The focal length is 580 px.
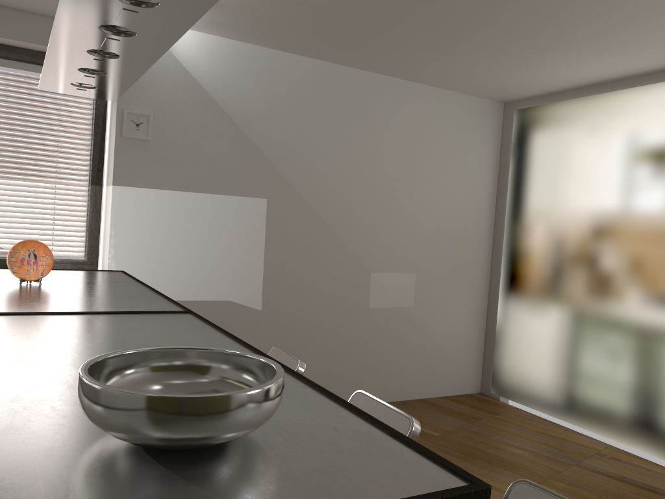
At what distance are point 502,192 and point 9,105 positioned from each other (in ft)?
13.3

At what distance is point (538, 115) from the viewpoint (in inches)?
198

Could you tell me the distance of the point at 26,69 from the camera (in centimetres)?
374

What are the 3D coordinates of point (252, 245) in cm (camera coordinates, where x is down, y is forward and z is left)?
(-3, 428, 60)

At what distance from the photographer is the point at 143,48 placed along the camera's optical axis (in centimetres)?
180

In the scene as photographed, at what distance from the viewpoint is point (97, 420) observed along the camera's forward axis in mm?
785

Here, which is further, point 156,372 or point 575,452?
point 575,452

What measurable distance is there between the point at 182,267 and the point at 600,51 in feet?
10.4

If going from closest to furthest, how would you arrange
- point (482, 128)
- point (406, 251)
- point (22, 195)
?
point (22, 195)
point (406, 251)
point (482, 128)

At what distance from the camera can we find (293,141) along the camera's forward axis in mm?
4384

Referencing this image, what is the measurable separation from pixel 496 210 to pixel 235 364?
4.76 m

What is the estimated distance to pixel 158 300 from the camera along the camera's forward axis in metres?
2.30

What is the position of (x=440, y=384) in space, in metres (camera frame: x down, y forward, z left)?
(1.23, 5.26, -0.99)

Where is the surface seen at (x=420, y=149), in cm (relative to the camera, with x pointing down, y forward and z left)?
(-87, 497, -76)

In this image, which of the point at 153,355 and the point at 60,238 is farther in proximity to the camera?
the point at 60,238

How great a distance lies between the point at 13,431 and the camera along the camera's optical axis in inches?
34.0

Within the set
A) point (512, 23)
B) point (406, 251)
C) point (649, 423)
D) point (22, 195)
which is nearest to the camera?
point (512, 23)

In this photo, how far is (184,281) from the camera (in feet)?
13.3

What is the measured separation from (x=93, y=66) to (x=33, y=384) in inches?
53.4

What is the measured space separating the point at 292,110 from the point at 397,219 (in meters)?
1.29

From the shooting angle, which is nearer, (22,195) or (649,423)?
(22,195)

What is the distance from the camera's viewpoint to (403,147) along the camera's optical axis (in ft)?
16.0

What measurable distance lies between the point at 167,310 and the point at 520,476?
264 cm
